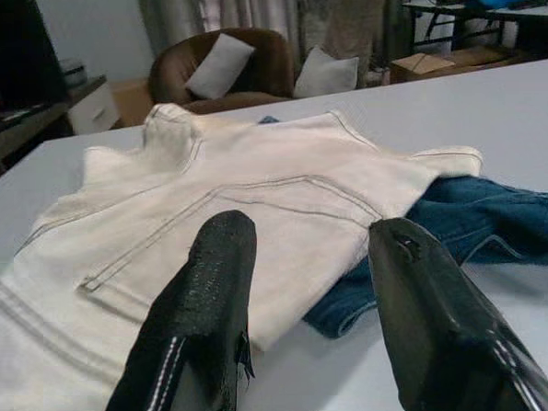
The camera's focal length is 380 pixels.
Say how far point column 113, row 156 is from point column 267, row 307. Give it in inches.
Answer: 17.7 inches
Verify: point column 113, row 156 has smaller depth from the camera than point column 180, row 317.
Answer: no
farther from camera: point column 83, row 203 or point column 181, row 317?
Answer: point column 83, row 203
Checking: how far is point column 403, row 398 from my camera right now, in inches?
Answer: 2.9 inches
